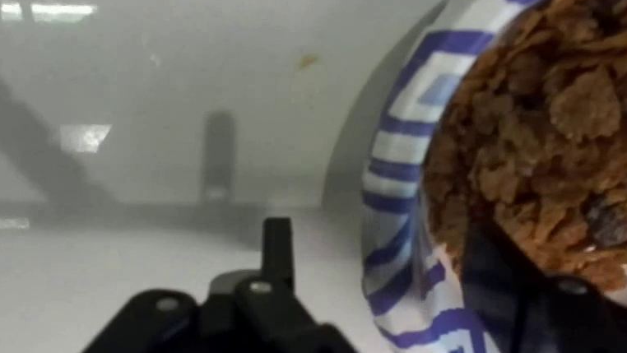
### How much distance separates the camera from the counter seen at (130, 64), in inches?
Looks like 6.1 in.

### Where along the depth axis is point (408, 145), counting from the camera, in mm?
It's 138 mm away.

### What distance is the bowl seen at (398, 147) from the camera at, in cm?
13.9 cm, roughly.

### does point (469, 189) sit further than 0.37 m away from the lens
nope

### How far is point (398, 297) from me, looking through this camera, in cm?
About 14.9 cm.

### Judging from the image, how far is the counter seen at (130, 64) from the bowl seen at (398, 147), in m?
About 0.072 m, straight-line.

